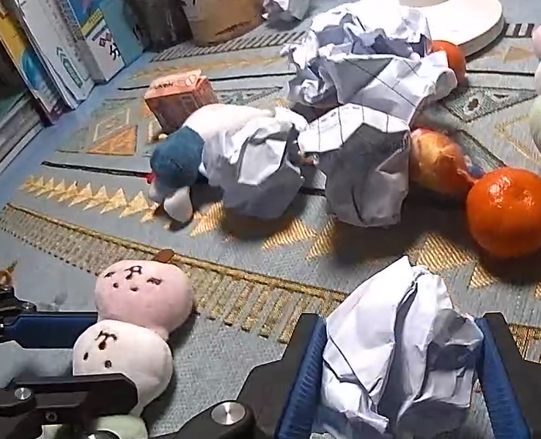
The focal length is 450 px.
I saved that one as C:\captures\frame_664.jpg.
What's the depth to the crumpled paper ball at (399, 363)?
9.8 centimetres

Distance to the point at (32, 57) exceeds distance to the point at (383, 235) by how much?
29.5 centimetres

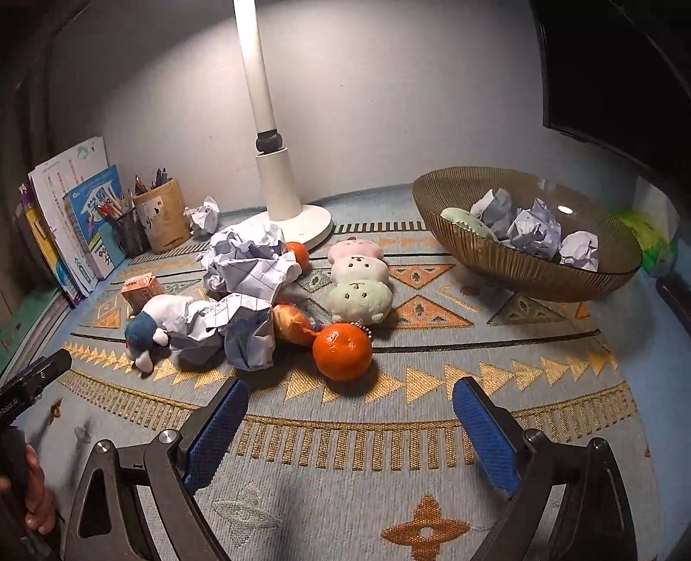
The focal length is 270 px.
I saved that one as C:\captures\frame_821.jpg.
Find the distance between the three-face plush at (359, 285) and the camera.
20.3 centimetres

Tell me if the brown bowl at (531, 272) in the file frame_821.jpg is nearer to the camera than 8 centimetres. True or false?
False

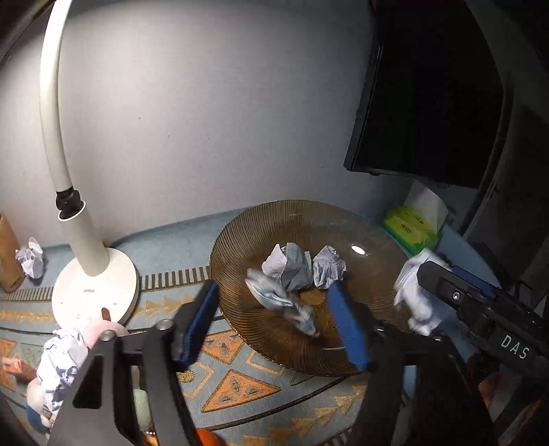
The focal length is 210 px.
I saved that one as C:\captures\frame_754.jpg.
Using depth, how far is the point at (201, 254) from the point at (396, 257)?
30.0 centimetres

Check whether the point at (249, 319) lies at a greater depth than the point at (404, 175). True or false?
False

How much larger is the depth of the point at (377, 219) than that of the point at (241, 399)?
32.6 centimetres

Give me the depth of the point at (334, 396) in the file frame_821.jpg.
16.8 centimetres

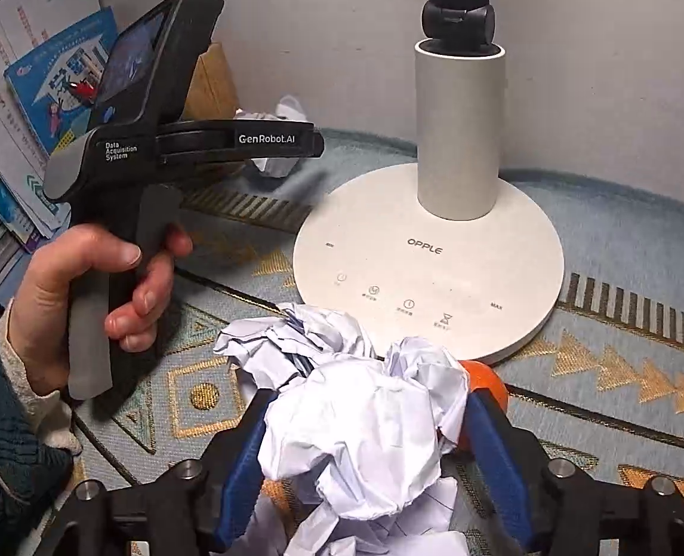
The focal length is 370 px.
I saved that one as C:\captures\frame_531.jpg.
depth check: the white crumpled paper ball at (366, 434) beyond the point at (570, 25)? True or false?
False

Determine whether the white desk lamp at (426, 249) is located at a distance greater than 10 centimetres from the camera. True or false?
True

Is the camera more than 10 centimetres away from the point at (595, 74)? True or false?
True

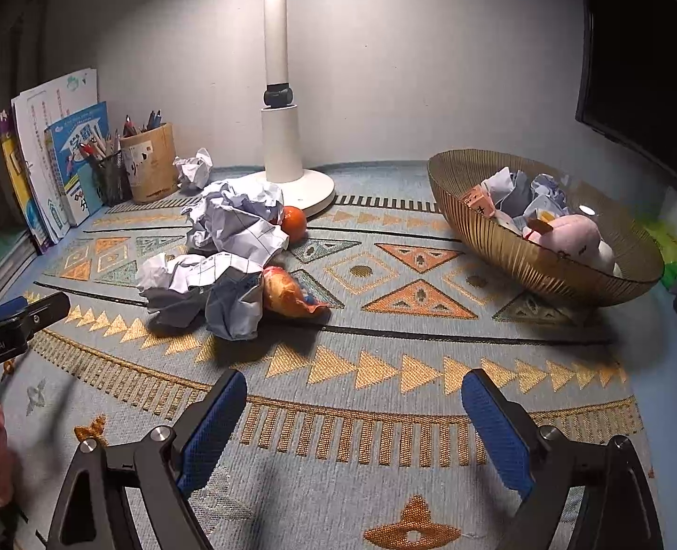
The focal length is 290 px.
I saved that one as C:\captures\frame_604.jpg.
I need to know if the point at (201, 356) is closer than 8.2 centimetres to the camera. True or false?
False

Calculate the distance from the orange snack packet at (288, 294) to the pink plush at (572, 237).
17.3 centimetres

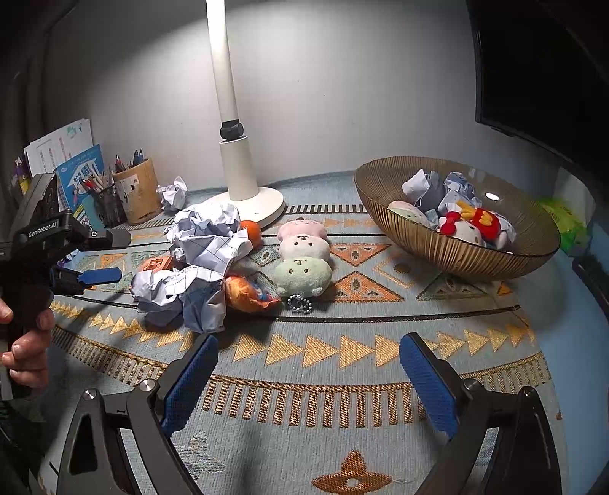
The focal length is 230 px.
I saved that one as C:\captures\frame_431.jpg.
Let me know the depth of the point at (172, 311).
19.2 centimetres

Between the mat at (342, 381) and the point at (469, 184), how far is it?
32.3 centimetres

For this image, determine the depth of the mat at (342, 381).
14.8 centimetres

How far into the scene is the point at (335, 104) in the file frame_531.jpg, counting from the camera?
29.0 centimetres

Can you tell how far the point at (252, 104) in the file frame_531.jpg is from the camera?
33.0 centimetres

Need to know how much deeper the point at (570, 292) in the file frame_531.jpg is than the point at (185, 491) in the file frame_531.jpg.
11.6 centimetres

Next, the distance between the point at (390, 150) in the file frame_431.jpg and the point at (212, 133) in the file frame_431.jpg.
32.7 centimetres

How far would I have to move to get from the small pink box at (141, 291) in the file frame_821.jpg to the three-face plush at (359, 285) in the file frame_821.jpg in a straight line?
25.3 centimetres

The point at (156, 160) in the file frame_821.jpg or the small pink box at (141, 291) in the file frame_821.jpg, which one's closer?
The small pink box at (141, 291) in the file frame_821.jpg

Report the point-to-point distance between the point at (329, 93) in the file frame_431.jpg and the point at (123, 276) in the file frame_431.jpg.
42.6 centimetres

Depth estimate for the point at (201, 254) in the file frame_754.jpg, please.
31.6 centimetres

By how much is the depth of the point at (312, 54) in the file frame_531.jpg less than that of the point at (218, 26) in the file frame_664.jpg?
22.2 centimetres

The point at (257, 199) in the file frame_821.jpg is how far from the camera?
42.4 centimetres

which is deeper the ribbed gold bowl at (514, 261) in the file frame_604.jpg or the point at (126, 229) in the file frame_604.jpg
The point at (126, 229) in the file frame_604.jpg

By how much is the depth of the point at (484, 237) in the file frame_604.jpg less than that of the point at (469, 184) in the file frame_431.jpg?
9.0 centimetres

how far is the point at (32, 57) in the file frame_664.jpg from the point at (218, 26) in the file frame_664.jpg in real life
25.6 centimetres

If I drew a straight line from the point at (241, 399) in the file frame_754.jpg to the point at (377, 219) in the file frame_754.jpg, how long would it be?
48.7 centimetres

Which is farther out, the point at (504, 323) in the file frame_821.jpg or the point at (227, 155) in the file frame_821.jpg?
The point at (227, 155) in the file frame_821.jpg

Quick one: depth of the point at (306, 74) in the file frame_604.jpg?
33.8 centimetres

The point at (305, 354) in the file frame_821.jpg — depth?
19.7 centimetres

